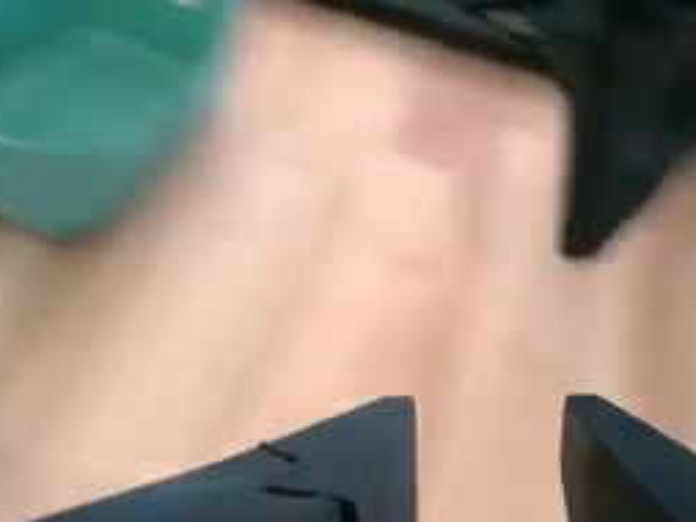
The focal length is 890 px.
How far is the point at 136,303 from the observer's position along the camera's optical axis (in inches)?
14.47

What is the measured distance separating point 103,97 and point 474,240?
19.2 centimetres

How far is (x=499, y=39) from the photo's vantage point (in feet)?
1.70

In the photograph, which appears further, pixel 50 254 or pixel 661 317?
pixel 661 317

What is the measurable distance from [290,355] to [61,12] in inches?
8.54

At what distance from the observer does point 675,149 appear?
28.5 cm

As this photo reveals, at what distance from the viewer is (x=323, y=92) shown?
0.48 metres

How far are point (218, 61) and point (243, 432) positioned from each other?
182 millimetres

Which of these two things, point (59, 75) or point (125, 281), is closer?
point (125, 281)

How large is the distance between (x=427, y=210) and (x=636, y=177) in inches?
6.17

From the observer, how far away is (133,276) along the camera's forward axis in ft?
1.24

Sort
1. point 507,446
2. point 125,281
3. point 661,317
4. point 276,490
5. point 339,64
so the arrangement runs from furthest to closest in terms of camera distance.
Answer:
point 339,64 → point 661,317 → point 125,281 → point 507,446 → point 276,490

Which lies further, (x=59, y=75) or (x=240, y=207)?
(x=59, y=75)

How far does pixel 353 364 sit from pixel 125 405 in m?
0.09

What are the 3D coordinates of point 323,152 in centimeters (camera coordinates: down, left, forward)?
(-5.4, 1.1, 44.8)

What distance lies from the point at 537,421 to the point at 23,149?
8.83 inches

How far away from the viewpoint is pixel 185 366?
350mm

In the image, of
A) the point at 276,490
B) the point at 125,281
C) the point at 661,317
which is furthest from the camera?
the point at 661,317

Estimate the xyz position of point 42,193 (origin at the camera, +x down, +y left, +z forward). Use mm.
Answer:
(-26, 119, 359)

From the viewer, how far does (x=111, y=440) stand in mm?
323

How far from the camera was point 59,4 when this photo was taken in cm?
44.6

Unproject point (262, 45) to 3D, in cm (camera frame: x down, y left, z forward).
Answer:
(-11.9, 4.6, 49.9)

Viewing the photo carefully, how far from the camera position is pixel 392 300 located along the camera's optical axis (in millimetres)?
388
